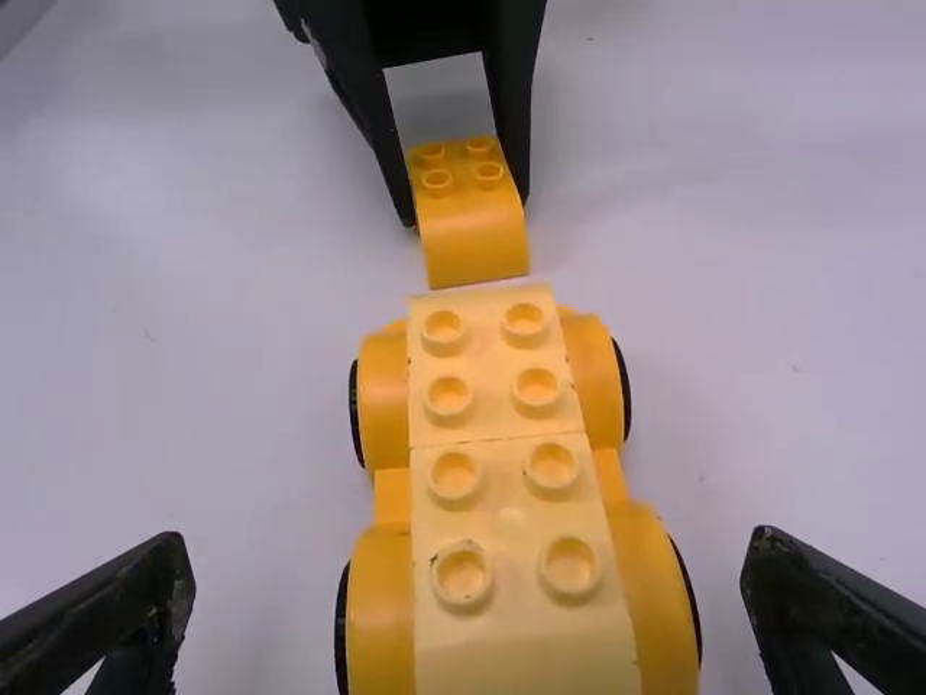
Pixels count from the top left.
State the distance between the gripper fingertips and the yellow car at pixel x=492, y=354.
I estimate 3.9 centimetres.

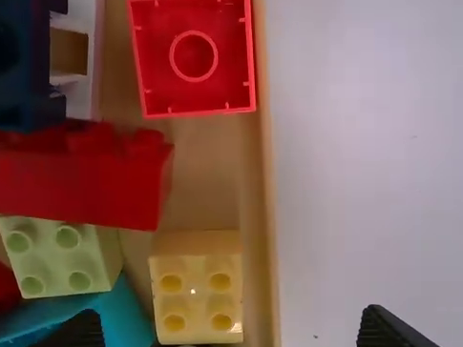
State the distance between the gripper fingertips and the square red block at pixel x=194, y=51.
I estimate 7.4 centimetres.

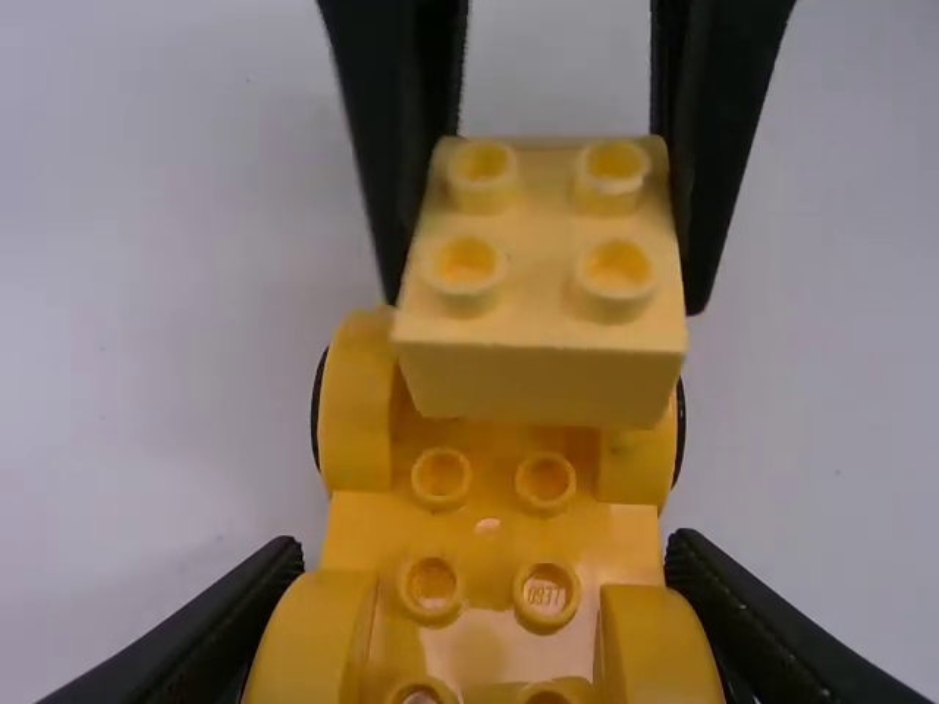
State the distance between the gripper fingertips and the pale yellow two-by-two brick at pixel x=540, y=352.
I estimate 4.8 centimetres.

